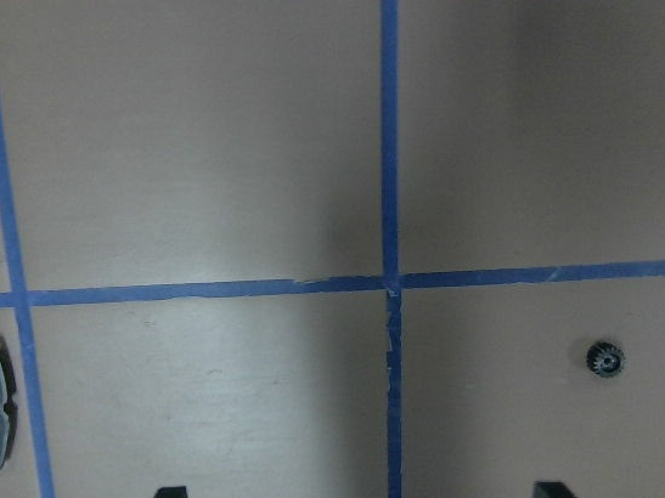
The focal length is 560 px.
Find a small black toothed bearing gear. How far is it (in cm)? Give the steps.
Location: (606, 358)
Endpoints: (588, 351), (623, 368)
Size in pixels = √((623 - 588)² + (368 - 351)²) = 39 px
Real size ≈ 2.6 cm
Depth = focal length × real size / size in pixels = 560 × 2.6 / 39 = 37.3 cm
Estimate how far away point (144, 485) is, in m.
0.391
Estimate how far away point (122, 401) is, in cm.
37.8
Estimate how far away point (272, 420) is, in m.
0.381
